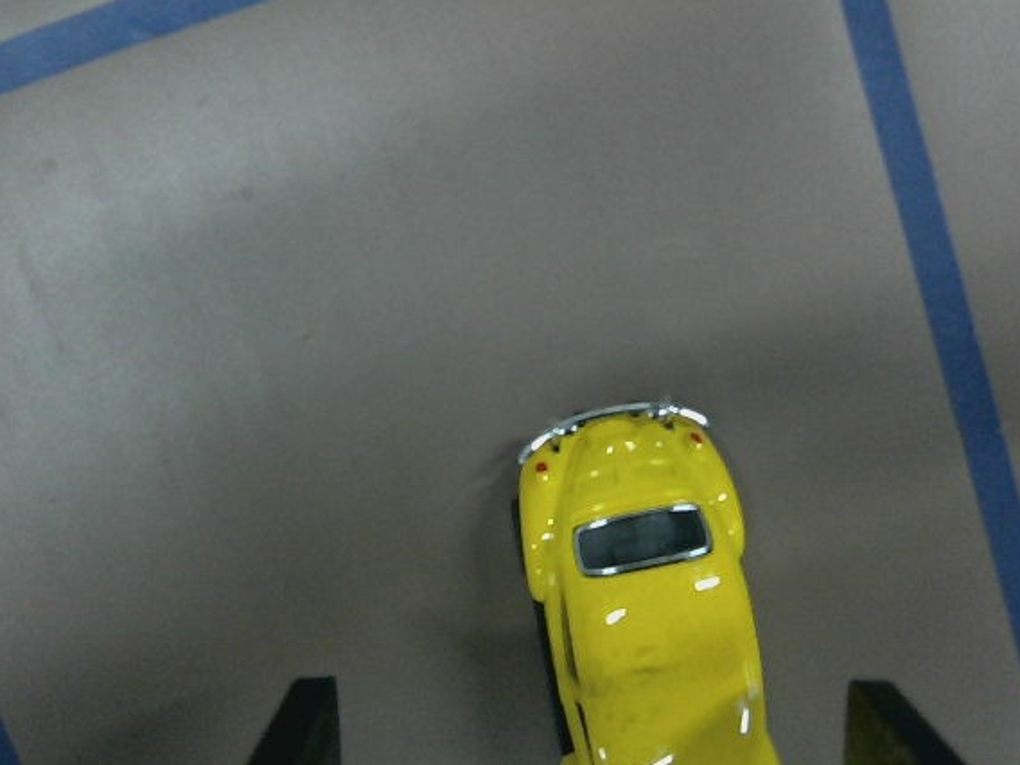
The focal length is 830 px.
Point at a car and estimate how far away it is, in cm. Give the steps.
Pixel: (629, 514)
Endpoints: (546, 642), (751, 609)
Size in the image = √((751 − 546)² + (642 − 609)²) = 208 px
Actual size ≈ 4.2 cm
Depth = focal length × actual size / size in the image = 830 × 4.2 / 208 = 16.8 cm
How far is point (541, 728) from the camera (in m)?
0.20
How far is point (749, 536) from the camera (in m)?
0.19
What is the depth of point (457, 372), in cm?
18.5
